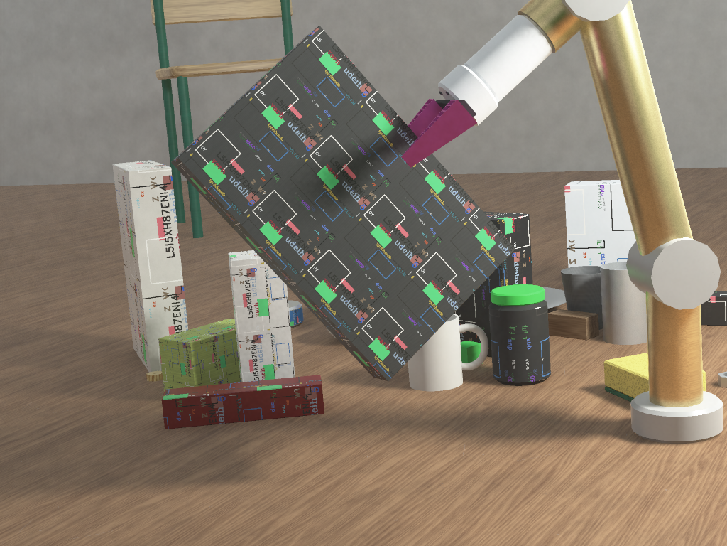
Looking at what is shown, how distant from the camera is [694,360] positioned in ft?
4.050

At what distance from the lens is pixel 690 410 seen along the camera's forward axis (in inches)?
48.23

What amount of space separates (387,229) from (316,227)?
0.245 feet

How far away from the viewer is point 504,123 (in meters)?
4.212

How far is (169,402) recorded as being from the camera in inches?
55.78

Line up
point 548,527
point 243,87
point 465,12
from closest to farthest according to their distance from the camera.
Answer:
1. point 548,527
2. point 465,12
3. point 243,87

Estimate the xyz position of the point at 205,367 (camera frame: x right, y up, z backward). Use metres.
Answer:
(-0.210, -0.125, -1.540)

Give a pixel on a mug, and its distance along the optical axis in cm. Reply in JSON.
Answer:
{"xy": [444, 357], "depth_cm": 149.2}

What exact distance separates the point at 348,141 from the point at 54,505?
48.0 cm

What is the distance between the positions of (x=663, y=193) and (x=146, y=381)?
81.1cm

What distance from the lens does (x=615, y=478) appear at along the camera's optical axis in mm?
1143

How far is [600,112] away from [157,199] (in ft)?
8.742

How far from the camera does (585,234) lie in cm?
192.4

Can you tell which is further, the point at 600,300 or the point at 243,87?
the point at 243,87

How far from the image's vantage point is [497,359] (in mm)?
1498

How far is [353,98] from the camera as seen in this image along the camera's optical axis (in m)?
1.169

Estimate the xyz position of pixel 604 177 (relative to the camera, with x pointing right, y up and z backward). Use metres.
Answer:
(0.801, 0.317, -3.845)

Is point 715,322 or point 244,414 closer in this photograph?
point 244,414
